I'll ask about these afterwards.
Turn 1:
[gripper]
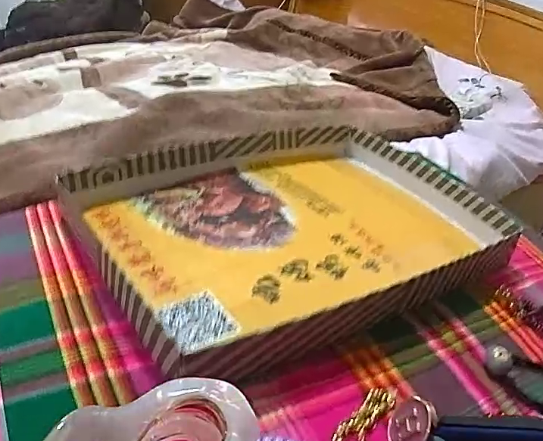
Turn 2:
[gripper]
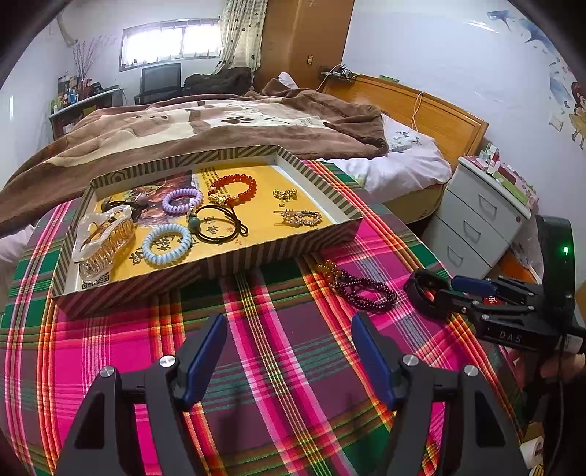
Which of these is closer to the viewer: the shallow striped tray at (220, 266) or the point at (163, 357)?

The point at (163, 357).

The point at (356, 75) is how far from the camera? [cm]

About 135.4 cm.

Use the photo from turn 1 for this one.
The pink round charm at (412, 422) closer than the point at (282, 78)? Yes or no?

Yes.

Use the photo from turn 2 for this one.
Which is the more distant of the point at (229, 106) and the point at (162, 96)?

The point at (162, 96).

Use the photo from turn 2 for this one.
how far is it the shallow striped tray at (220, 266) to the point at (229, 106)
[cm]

About 125.6 cm.

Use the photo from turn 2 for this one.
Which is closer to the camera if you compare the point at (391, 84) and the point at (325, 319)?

The point at (325, 319).

